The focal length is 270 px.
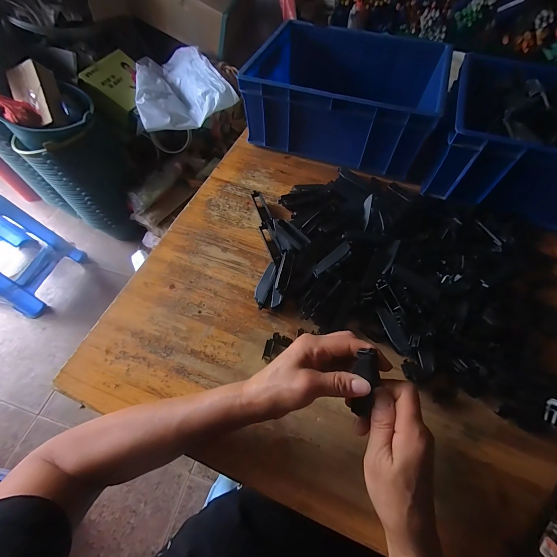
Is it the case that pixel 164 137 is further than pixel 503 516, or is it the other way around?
pixel 164 137

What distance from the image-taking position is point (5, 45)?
952mm

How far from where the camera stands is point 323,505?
0.893 ft

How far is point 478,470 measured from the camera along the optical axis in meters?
0.29

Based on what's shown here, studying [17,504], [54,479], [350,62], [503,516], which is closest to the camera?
[17,504]

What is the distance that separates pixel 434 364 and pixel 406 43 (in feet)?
1.89

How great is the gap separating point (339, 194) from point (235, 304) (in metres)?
0.26

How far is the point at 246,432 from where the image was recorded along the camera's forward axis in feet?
0.98

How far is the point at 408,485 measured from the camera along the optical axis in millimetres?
201

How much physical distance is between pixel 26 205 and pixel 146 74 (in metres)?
1.11

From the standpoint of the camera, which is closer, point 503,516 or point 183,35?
point 503,516

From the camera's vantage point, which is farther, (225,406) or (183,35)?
(183,35)

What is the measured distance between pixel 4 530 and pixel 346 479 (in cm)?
27.7

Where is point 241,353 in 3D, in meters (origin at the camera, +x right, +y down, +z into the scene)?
(-0.047, 0.097, 0.348)

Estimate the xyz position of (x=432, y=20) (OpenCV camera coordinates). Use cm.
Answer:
(72.4, -120.9, 125.8)

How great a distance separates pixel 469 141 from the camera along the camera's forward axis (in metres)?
0.39

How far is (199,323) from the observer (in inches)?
14.45

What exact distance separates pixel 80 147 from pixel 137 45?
0.62 meters

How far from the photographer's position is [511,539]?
0.26m

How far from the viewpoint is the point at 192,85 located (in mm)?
1154

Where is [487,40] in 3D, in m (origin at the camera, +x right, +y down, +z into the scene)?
(0.958, -1.090, 1.227)

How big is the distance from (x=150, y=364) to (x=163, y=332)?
42 millimetres

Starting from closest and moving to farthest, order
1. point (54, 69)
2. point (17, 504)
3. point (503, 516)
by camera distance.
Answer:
point (17, 504)
point (503, 516)
point (54, 69)
